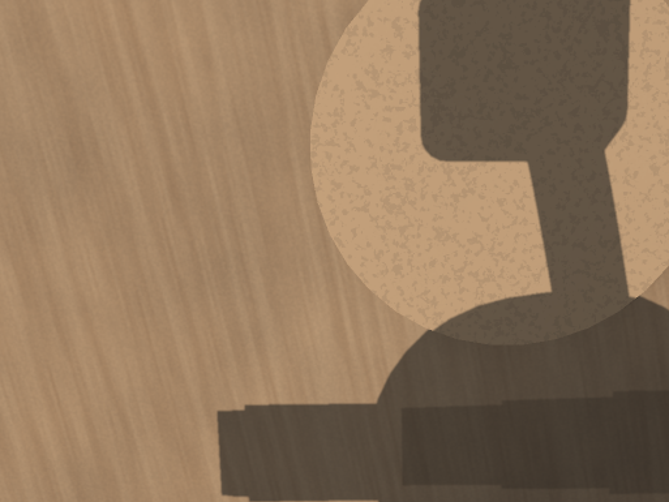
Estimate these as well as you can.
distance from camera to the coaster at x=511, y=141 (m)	0.161
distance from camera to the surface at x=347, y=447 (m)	0.181
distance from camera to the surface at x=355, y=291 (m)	0.174
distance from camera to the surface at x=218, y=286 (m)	0.176
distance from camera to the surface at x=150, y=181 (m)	0.173
